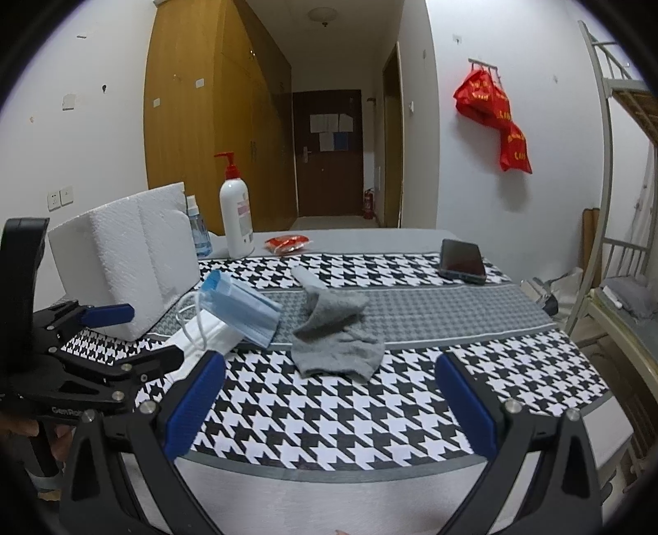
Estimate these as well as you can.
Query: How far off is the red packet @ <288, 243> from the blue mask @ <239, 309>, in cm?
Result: About 25.5 cm apart.
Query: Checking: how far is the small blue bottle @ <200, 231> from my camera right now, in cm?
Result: About 46.5 cm.
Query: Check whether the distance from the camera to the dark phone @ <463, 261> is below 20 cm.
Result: no
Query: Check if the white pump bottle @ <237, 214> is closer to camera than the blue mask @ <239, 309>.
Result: no
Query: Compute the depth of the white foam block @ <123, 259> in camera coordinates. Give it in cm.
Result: It's 21.1 cm away.
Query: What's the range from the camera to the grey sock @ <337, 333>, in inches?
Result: Its depth is about 9.4 in.
